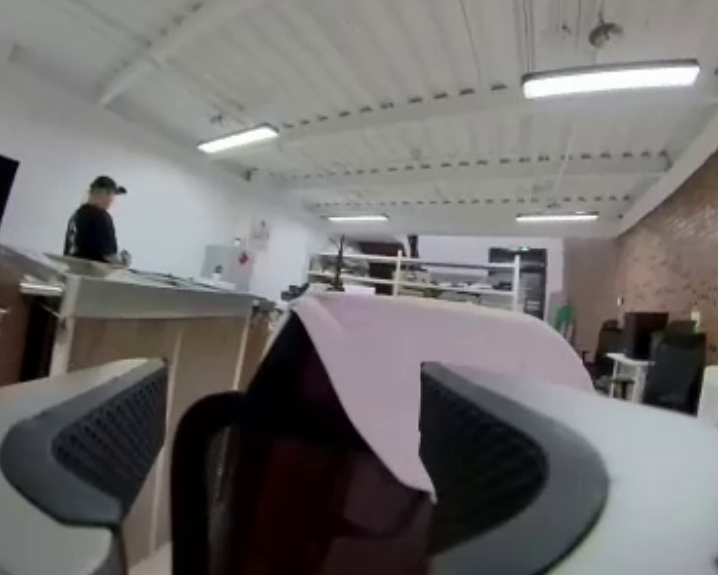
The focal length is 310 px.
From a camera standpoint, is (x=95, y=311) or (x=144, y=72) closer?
(x=95, y=311)

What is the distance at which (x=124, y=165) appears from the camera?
280.4cm

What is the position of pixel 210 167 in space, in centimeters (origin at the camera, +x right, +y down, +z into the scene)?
(-216.0, -170.3, 393.3)

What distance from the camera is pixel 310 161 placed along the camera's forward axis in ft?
13.668

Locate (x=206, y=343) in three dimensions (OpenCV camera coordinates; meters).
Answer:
(-0.461, 0.192, 0.904)

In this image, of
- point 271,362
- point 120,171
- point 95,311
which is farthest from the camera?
point 120,171

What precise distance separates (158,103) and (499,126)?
3793mm

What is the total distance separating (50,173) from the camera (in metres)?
2.086

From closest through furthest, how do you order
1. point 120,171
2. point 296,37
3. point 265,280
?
1. point 296,37
2. point 120,171
3. point 265,280

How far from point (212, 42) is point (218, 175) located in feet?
8.369

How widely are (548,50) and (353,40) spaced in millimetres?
1444

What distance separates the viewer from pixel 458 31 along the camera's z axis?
1.649 meters

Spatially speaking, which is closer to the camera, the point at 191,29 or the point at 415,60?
the point at 191,29

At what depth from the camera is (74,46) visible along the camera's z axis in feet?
4.962

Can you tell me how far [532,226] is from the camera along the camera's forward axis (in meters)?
4.888

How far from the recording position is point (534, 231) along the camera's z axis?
4913 mm

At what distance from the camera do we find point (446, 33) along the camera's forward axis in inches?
66.08

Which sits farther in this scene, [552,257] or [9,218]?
[552,257]

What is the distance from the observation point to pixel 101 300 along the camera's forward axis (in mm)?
497

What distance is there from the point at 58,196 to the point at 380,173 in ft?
13.667

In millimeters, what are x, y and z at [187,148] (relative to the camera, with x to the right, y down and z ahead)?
(-2336, -1840, 3521)

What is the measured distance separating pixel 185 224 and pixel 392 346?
4.312 m

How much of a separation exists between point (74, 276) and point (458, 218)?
17.513ft
